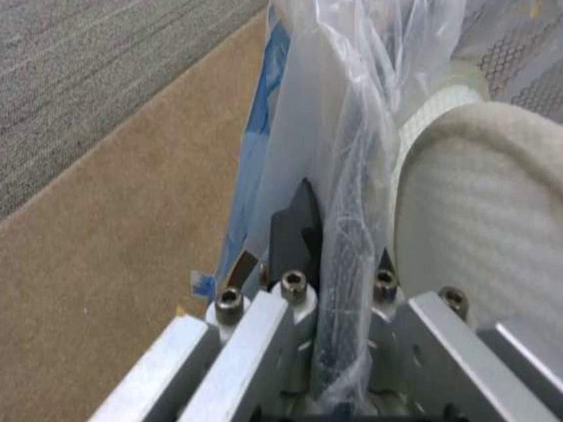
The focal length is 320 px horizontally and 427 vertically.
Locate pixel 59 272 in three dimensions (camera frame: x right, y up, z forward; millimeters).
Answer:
(-308, -64, 453)

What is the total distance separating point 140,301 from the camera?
1.563 ft

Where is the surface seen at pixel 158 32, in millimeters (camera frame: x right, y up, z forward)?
(-265, 290, 700)

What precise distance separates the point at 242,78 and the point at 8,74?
418mm

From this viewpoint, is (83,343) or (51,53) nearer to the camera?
(83,343)

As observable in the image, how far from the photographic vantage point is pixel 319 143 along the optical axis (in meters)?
0.121

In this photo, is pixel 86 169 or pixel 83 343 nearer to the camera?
pixel 83 343

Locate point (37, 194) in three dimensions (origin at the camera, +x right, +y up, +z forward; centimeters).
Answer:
(-36.0, 1.8, 48.2)

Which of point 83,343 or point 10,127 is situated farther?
point 10,127

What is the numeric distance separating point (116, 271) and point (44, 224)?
0.113 m

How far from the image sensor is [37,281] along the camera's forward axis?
0.439m

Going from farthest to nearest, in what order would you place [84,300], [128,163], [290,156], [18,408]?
[128,163] > [84,300] > [18,408] > [290,156]

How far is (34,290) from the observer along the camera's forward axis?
17.09 inches

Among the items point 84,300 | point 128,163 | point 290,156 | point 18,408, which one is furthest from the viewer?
point 128,163

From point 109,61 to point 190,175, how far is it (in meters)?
0.239

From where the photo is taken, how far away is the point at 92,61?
610 millimetres

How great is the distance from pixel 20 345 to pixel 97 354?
8.7cm

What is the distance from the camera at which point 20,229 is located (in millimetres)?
456

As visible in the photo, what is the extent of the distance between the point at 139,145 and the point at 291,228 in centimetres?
53.1

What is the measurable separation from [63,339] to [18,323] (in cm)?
5.4

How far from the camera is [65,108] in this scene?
21.83 inches

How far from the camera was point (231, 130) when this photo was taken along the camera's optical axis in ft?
2.188

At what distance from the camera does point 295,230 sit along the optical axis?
11.8cm
